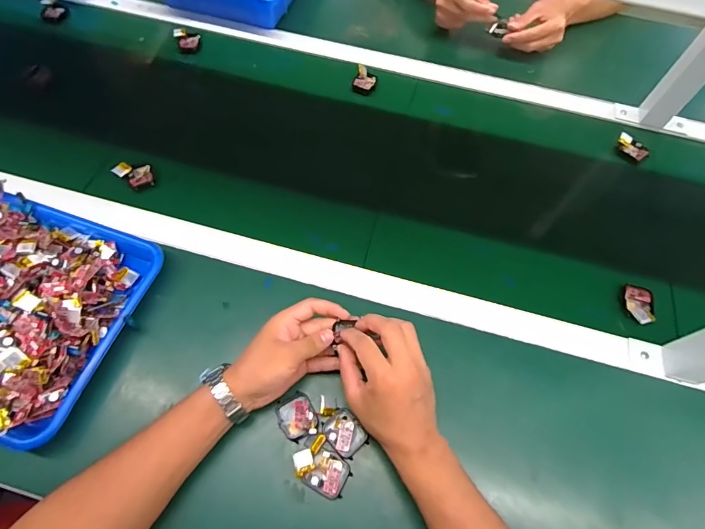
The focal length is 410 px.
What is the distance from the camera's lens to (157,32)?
0.991 m

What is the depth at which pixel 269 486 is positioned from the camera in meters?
0.415

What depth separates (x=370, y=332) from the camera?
1.337ft

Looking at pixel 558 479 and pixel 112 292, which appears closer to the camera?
pixel 558 479

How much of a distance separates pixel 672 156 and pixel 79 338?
906 millimetres

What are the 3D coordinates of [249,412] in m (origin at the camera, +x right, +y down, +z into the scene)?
(-0.109, 0.156, 0.432)

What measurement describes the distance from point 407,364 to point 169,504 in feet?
0.873

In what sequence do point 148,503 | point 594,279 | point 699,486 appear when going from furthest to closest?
point 594,279
point 699,486
point 148,503

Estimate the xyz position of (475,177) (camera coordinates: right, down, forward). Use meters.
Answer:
(0.330, -0.233, 1.100)

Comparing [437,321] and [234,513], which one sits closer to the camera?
[234,513]

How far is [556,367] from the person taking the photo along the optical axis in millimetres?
490

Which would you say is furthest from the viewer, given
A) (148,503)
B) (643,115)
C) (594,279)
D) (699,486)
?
(643,115)

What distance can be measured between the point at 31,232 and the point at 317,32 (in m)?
0.577

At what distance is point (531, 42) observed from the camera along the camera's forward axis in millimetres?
712

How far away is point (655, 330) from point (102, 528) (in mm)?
626

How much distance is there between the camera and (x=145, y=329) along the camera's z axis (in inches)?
19.13

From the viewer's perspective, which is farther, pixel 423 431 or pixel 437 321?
pixel 437 321

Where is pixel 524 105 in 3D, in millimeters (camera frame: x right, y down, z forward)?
(291, -268, 692)

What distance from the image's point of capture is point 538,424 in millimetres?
466

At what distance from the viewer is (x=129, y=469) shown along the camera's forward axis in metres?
0.369

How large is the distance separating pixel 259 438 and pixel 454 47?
757 millimetres

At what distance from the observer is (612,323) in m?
0.520

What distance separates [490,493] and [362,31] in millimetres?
771
